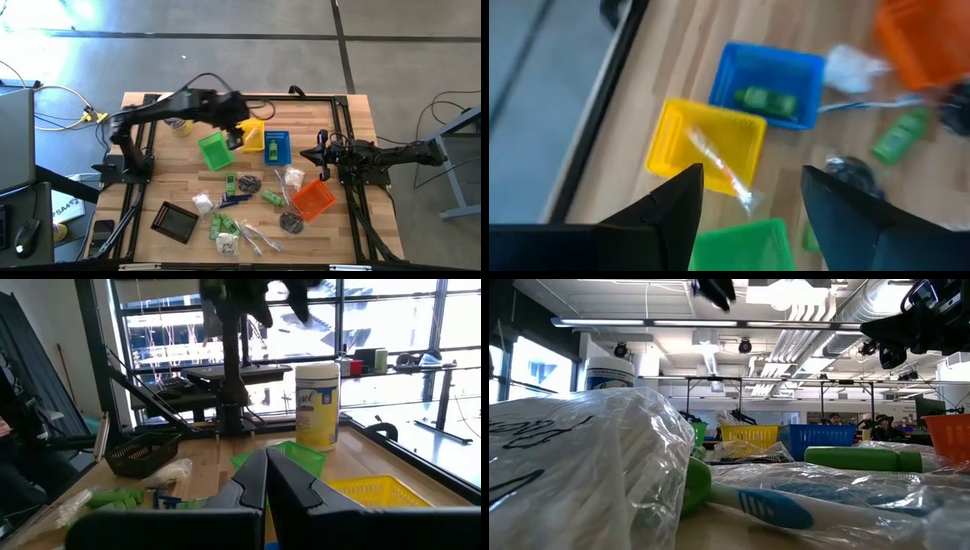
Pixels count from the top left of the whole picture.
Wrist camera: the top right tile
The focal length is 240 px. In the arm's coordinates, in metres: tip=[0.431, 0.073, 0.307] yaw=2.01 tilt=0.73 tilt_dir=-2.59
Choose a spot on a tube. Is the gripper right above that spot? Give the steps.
Tube: at (769, 99)
Spot straight below the gripper: (757, 219)
Offset right in the picture: about 0.024 m
Offset up in the picture: about 0.176 m
Picture right, in the arm's axes = (cos(yaw), sin(yaw)) = (cos(2.01), sin(2.01)) = (-0.425, 0.905)
Picture up, in the arm's axes = (-sin(yaw), cos(yaw)) = (-0.905, -0.425)
Move = offset right * picture right + offset up * picture up = 0.024 * (-0.425, 0.905) + 0.176 * (-0.905, -0.425) = (-0.169, -0.053) m
New position = tip + move = (0.431, 0.073) + (-0.169, -0.053) = (0.262, 0.020) m
Distance to move = sqrt((-0.169)^2 + (-0.053)^2) = 0.177 m
Lined up (within 0.02 m)? 0.177 >= 0.02, so no
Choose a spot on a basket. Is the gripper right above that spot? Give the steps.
Basket: at (729, 67)
Spot straight below the gripper: (757, 219)
Offset right in the picture: about -0.038 m
Offset up in the picture: about 0.238 m
Picture right, in the arm's axes = (cos(yaw), sin(yaw)) = (cos(2.01), sin(2.01)) = (-0.425, 0.905)
Picture up, in the arm's axes = (-sin(yaw), cos(yaw)) = (-0.905, -0.425)
Move = offset right * picture right + offset up * picture up = -0.038 * (-0.425, 0.905) + 0.238 * (-0.905, -0.425) = (-0.199, -0.136) m
New position = tip + move = (0.431, 0.073) + (-0.199, -0.136) = (0.232, -0.063) m
Distance to move = sqrt((-0.199)^2 + (-0.136)^2) = 0.241 m
Lined up (within 0.02 m)? 0.241 >= 0.02, so no
